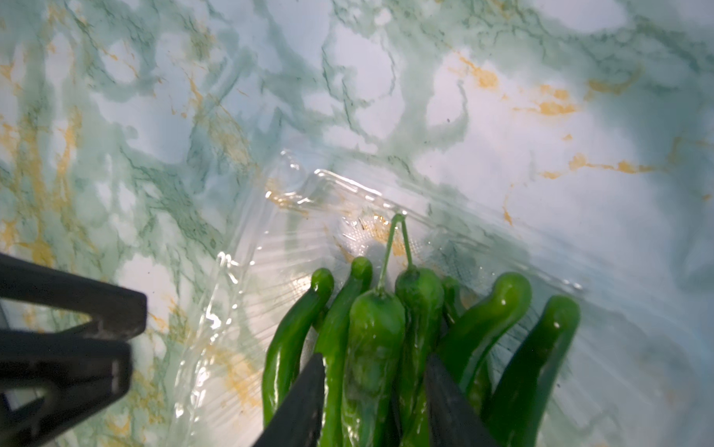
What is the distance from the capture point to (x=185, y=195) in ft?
0.524

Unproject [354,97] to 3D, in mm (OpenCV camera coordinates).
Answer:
(-1, -60, 133)

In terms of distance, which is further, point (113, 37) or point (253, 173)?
point (113, 37)

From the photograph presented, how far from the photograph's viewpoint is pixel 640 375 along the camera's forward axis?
0.353 feet

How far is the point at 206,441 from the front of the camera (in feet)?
0.527

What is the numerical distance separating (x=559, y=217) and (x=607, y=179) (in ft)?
0.078

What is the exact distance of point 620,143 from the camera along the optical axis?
0.107 metres

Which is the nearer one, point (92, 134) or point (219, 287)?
point (219, 287)

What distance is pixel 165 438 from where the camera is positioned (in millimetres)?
169

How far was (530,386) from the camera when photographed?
0.092m

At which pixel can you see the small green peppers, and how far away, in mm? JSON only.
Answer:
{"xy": [373, 338], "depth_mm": 93}

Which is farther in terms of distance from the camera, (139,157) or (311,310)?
(139,157)

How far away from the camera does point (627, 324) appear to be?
0.108 meters

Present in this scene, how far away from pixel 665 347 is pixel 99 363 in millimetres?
198

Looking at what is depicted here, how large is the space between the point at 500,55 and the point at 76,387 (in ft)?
0.594

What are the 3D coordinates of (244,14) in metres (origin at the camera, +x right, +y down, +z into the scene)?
(-0.063, -0.110, 0.147)

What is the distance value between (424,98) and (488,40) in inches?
1.42

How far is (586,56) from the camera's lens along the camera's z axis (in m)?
0.108
